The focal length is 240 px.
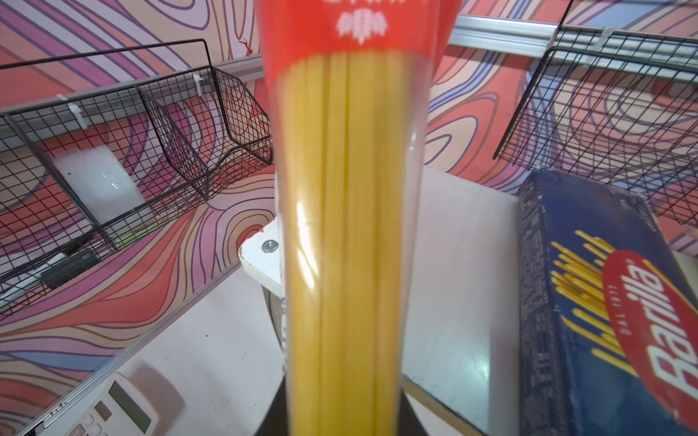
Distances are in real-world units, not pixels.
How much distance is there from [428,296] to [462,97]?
1.187 feet

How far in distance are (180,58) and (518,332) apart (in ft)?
1.680

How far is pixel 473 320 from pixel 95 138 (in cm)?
47.2

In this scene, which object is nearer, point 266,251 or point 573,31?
point 266,251

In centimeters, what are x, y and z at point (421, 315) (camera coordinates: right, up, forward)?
(5.3, -5.6, 14.8)

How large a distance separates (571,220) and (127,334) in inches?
27.78

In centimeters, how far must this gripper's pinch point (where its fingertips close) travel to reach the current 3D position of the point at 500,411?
9.0

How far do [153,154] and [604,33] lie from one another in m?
0.590

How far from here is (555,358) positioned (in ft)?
0.343

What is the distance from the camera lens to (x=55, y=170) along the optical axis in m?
0.248

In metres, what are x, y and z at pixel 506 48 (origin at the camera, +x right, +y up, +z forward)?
(0.216, 0.199, 0.306)

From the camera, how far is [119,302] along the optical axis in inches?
18.23

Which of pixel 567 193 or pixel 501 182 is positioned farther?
pixel 501 182

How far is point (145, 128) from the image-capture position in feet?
1.222

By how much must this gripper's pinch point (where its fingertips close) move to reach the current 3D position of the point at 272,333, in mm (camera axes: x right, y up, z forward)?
(-123, -166, 391)

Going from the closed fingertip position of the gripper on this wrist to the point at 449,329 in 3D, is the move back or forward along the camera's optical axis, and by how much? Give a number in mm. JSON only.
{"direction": "forward", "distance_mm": 48}

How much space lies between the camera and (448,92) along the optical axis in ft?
1.324

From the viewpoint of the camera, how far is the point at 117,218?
246 mm

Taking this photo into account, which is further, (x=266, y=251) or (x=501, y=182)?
(x=501, y=182)

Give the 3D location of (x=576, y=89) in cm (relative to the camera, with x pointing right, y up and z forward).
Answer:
(31.1, 15.4, 31.3)

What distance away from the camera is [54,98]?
0.293 meters

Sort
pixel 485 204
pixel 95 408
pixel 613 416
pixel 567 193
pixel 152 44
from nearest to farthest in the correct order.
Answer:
pixel 613 416 → pixel 567 193 → pixel 485 204 → pixel 152 44 → pixel 95 408

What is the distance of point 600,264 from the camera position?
131mm

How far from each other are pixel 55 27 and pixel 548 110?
62.1cm

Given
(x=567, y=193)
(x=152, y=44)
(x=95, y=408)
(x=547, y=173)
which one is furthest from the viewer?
(x=95, y=408)

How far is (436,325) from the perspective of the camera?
14.4 centimetres

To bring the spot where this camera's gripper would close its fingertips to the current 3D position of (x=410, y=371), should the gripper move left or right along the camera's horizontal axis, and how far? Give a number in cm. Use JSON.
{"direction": "right", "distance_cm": 2.5}
